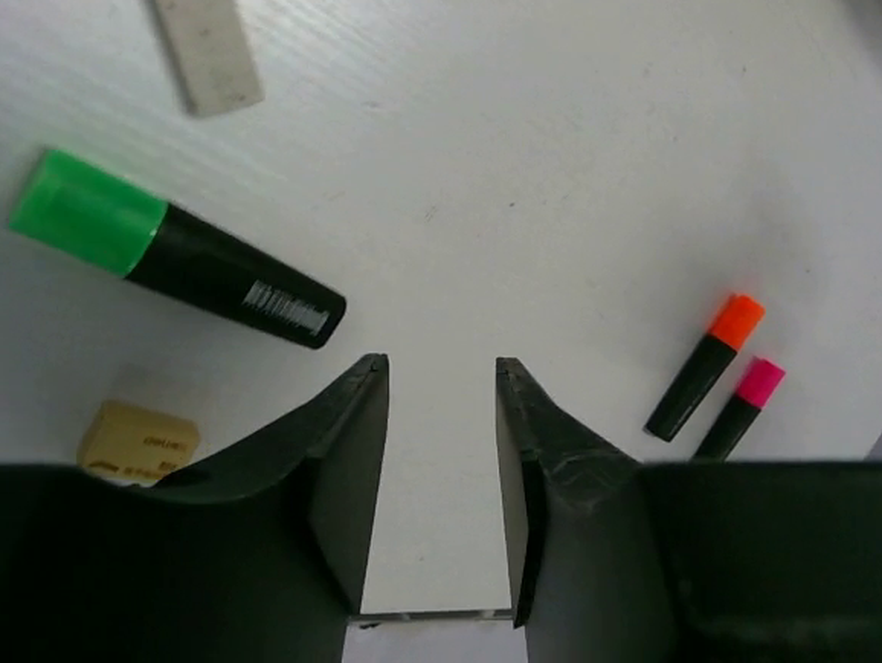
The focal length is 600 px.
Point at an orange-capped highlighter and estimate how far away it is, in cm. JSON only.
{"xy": [742, 312], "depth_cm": 37.1}
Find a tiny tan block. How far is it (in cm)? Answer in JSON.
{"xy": [139, 445], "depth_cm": 20.2}
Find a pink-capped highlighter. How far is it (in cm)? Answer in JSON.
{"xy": [763, 376], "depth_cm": 42.3}
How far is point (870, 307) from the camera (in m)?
0.503
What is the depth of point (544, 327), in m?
0.302
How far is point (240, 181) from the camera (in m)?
0.198
